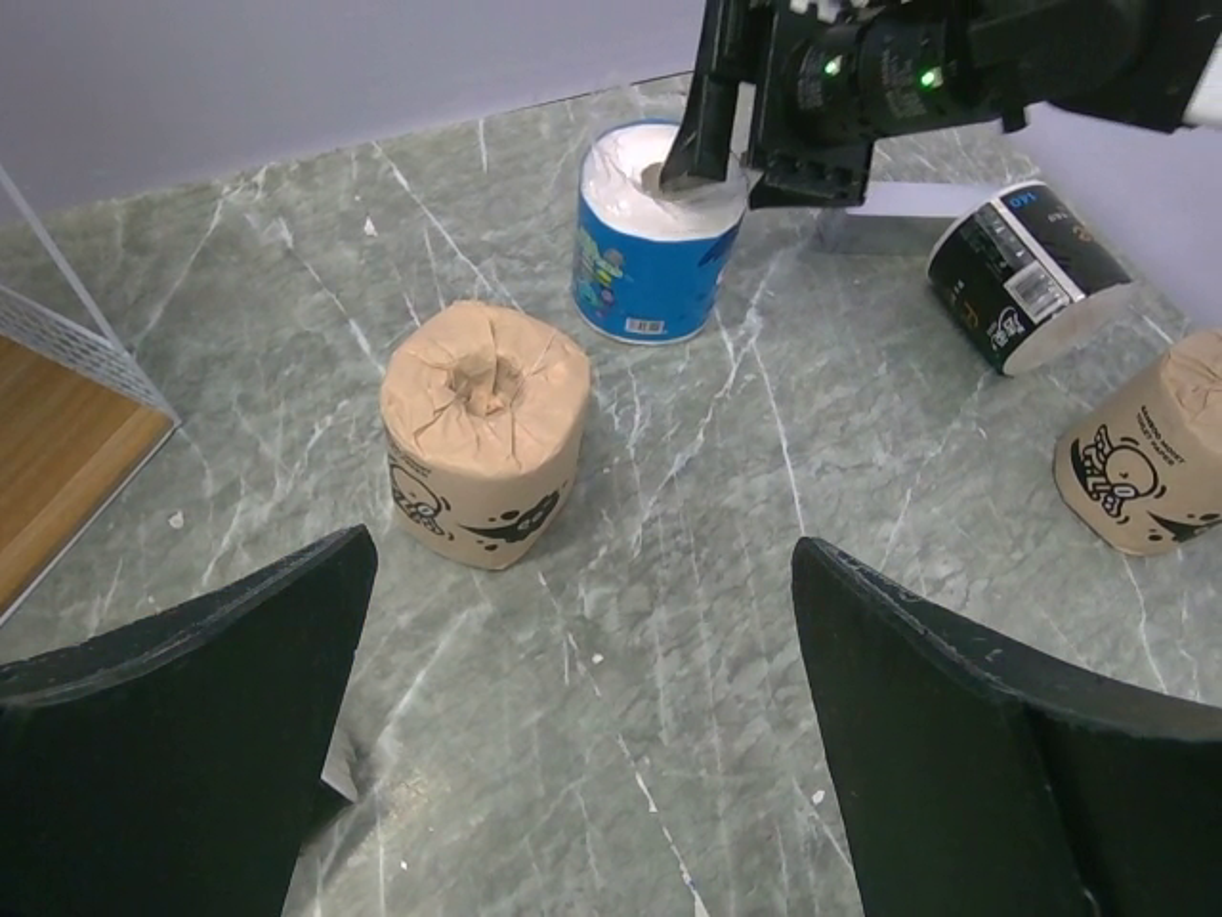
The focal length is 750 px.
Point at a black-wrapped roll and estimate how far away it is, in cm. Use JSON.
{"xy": [1018, 268], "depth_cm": 51.1}
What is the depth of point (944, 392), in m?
0.555
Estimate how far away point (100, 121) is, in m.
0.500
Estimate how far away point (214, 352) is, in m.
0.489
